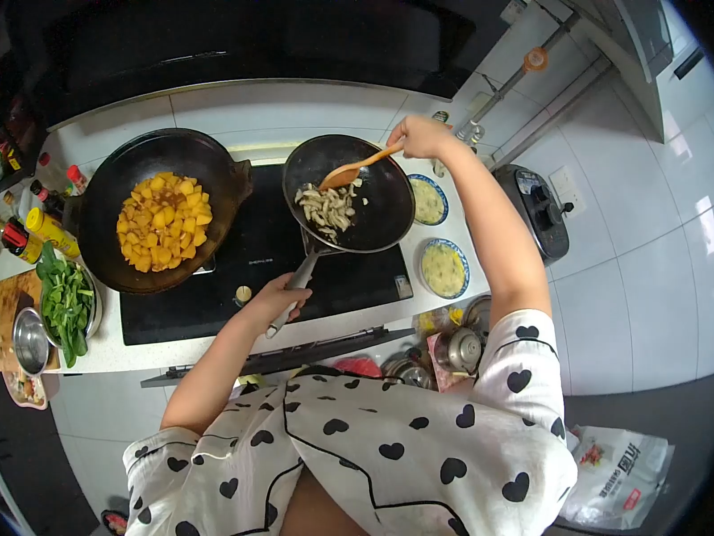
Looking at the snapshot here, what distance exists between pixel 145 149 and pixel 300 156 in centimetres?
37.8

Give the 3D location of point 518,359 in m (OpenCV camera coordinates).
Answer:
(0.152, 0.085, 0.214)

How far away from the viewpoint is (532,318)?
23.1cm

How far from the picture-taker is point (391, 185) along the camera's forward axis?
2.223 ft

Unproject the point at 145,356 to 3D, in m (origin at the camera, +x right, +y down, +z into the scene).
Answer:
(-0.472, 0.207, 0.461)

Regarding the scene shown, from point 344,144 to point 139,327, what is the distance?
665 mm

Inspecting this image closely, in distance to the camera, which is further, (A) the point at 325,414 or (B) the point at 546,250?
(B) the point at 546,250

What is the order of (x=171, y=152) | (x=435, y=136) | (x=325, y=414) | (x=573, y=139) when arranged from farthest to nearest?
(x=573, y=139) > (x=171, y=152) > (x=435, y=136) > (x=325, y=414)

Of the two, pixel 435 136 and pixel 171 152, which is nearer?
pixel 435 136

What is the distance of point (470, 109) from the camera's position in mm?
689

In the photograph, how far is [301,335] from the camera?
633 mm

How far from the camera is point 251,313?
14.89 inches

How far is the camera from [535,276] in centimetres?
25.4

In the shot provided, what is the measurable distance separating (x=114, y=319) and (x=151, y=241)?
239 millimetres

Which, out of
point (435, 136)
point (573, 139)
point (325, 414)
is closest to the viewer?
point (325, 414)

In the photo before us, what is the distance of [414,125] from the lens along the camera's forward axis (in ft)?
1.113

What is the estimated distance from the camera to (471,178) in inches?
11.52

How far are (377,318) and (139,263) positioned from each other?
585 mm

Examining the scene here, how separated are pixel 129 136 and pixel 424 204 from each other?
0.818m

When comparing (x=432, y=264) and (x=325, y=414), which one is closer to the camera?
(x=325, y=414)

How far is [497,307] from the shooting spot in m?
0.287

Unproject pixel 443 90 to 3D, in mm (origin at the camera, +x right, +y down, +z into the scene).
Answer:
(203, -391, 496)

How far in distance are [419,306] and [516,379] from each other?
554mm
